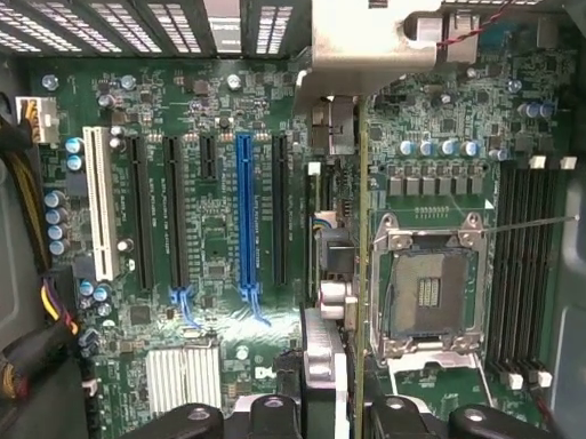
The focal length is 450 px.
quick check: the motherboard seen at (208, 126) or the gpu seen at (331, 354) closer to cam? The gpu.
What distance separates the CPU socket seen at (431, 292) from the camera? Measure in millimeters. Roughly 289 mm.
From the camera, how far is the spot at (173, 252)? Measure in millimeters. Roughly 266 mm.
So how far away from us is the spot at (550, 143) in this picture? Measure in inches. Roughly 11 in.
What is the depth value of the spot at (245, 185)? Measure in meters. Roughly 0.26 m.
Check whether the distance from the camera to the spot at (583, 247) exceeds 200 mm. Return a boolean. True
